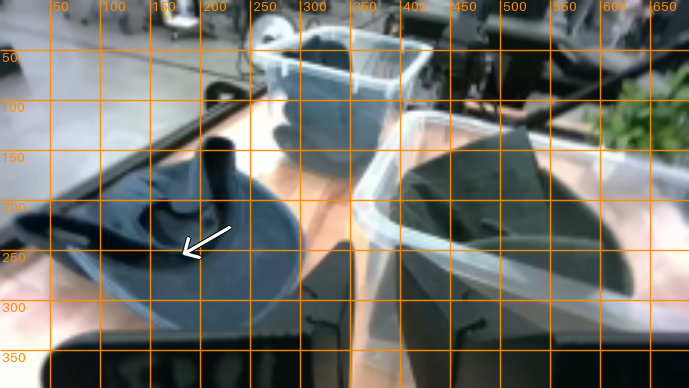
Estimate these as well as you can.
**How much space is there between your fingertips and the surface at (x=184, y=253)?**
Close to 10.7 in.

